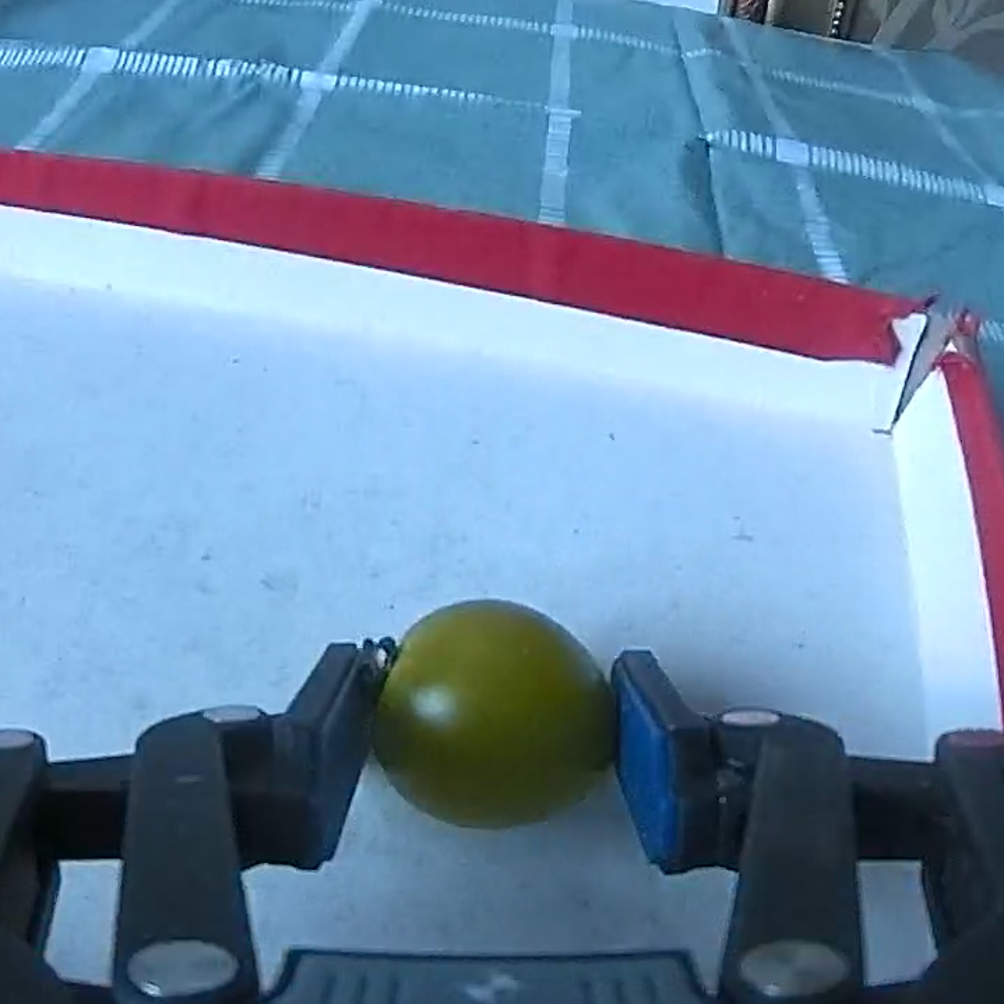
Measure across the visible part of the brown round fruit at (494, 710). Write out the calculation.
Actual size ≈ 3.0 cm
Endpoints: (494, 601), (494, 827)
Size in the image = 827 − 601 = 226 px
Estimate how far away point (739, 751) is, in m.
0.095
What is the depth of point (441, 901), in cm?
14.5
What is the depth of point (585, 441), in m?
0.228
